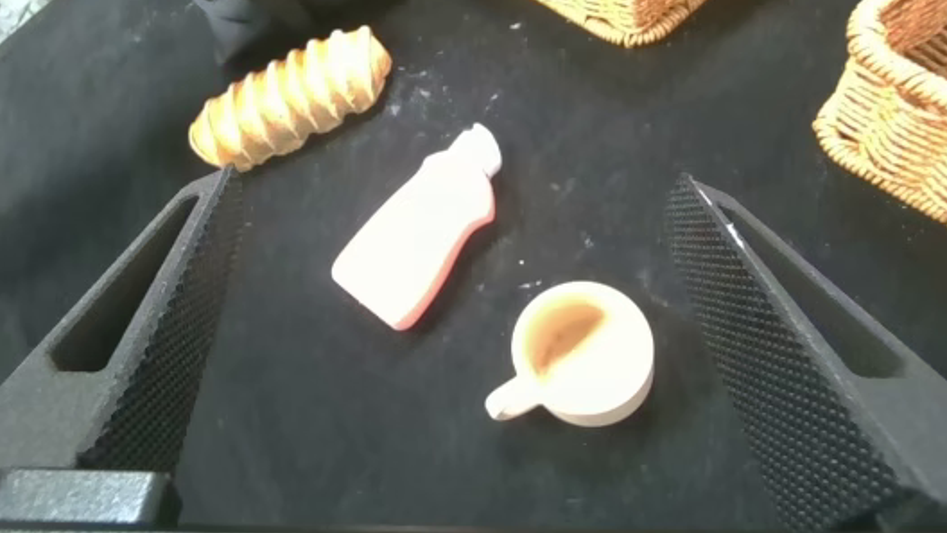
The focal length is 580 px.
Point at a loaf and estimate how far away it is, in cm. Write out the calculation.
Location: (289, 96)
Edges: (197, 151), (387, 51)
Size in the image = √((387 - 197)² + (151 - 51)²) = 215 px
Physical size ≈ 14.4 cm
Distance from the camera = focal length × physical size / size in the image = 580 × 14.4 / 215 = 38.8 cm
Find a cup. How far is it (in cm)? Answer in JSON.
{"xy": [580, 352], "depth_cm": 27.1}
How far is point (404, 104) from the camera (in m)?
0.383
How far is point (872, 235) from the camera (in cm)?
24.7
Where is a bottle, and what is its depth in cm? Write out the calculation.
Location: (415, 232)
Edges: (363, 304), (498, 148)
Size in the image = √((498 - 363)² + (304 - 148)²) = 206 px
Physical size ≈ 11.1 cm
Distance from the camera = focal length × physical size / size in the image = 580 × 11.1 / 206 = 31.3 cm
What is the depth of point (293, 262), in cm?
35.9
